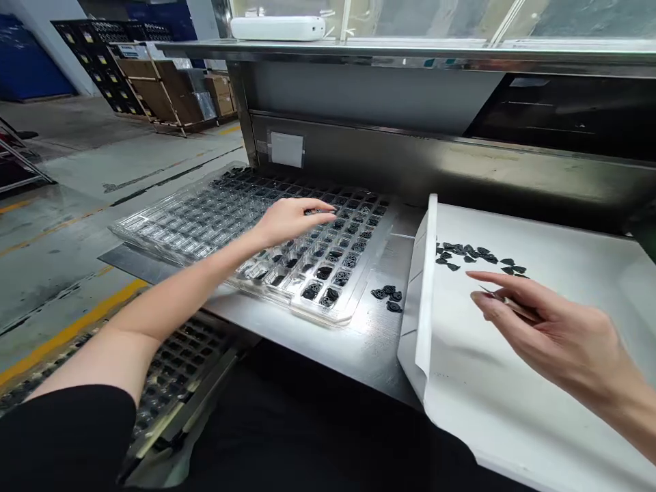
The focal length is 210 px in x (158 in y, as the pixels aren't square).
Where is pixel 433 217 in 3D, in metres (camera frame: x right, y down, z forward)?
(0.186, -0.069, 0.411)

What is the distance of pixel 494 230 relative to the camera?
0.521 metres

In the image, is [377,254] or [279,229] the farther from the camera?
[377,254]

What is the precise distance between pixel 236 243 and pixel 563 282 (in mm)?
606

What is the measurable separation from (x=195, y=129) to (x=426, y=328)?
357.2 cm

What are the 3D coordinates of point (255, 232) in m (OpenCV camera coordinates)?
(-0.107, -0.026, 0.299)

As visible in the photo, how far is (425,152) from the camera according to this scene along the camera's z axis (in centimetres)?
52.3

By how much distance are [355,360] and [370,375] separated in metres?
0.028

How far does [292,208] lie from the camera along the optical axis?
31.1 centimetres

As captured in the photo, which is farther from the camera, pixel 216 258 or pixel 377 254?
pixel 377 254

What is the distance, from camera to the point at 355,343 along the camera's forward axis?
1.137 ft

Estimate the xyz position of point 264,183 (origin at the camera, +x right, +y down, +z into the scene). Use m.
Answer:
(-0.181, -0.234, 0.574)

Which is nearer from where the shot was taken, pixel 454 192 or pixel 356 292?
pixel 356 292

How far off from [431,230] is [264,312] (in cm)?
33.7

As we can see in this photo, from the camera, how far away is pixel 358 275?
401 millimetres

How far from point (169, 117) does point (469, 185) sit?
3.157 meters

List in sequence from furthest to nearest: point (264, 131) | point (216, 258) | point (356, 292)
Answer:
point (264, 131)
point (356, 292)
point (216, 258)

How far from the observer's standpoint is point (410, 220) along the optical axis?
1.761ft

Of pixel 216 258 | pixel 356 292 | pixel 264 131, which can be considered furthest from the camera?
pixel 264 131

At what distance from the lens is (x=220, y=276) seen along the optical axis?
0.294 meters

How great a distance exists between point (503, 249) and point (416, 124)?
38.7 cm

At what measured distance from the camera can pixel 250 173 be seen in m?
0.607

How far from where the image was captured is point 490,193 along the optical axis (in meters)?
0.509
